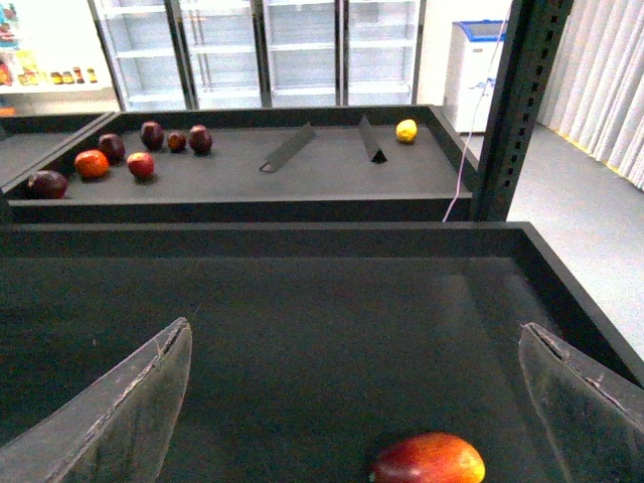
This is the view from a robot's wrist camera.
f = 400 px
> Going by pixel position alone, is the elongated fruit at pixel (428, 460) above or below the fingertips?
Below.
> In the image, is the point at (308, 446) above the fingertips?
No.
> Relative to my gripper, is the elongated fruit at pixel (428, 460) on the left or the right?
Right.
